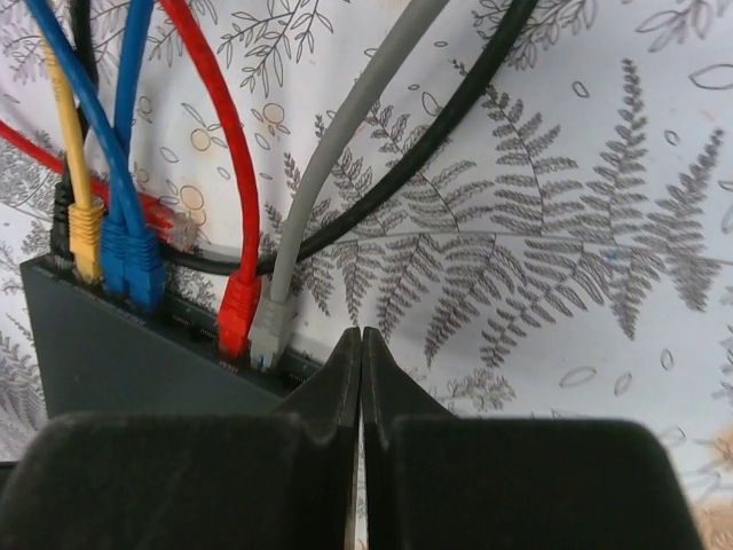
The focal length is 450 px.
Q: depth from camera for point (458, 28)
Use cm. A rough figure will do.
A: 12cm
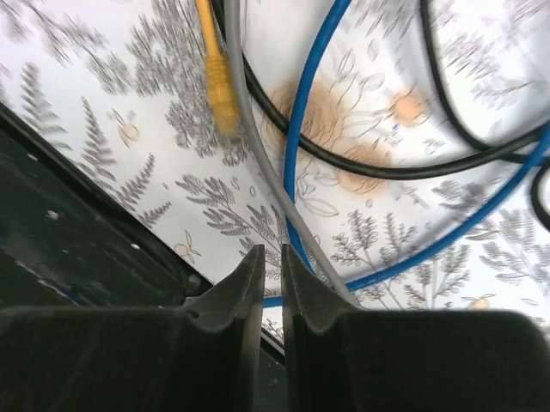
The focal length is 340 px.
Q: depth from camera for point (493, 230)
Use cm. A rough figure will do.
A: 19cm
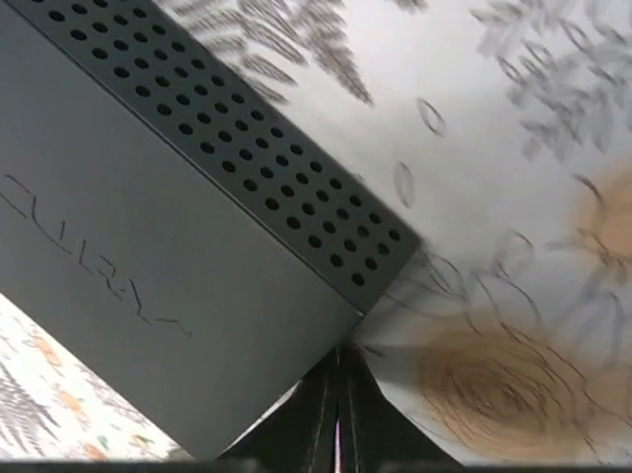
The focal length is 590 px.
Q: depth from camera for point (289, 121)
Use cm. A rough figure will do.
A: 12cm
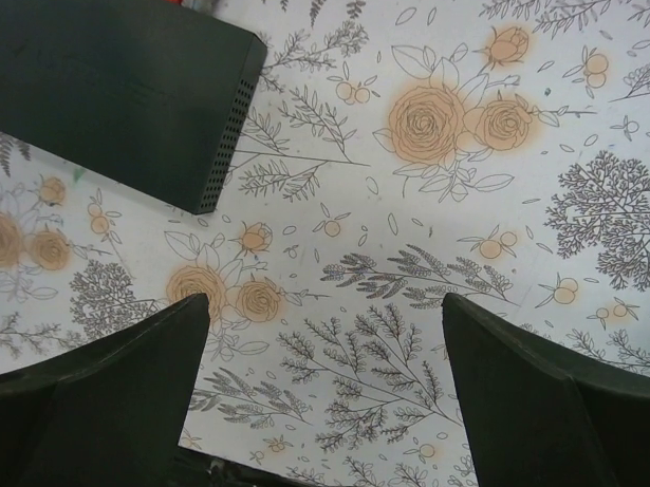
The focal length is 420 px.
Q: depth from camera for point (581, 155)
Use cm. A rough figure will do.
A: 21cm
